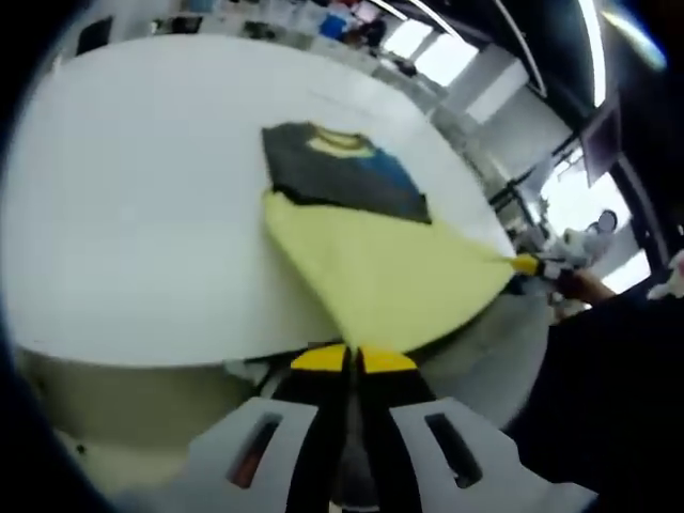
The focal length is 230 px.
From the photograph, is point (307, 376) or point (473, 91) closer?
point (307, 376)

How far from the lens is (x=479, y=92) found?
2967 mm

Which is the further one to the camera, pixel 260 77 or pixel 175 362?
pixel 260 77

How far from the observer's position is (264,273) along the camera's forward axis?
22.3 centimetres

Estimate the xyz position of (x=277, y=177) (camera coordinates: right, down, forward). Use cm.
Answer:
(-9.6, -9.7, 27.7)

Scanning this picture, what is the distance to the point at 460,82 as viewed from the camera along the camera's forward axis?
3.254 m

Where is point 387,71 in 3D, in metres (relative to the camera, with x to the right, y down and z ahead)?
(0.443, -2.171, 2.073)

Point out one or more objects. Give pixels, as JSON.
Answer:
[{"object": "white table", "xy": [128, 214]}]

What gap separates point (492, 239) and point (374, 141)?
0.471 metres

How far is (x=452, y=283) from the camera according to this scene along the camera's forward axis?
240 mm

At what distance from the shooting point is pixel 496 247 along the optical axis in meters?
0.620

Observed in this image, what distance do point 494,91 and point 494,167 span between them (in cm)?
256.3

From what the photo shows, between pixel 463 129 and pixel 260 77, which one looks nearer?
pixel 260 77

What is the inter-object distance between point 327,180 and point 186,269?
22.1 cm

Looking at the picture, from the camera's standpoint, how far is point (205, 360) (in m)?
0.152

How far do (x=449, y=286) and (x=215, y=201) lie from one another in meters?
0.285

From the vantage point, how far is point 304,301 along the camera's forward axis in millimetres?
232

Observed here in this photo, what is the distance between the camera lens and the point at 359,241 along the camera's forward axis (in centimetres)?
22.7
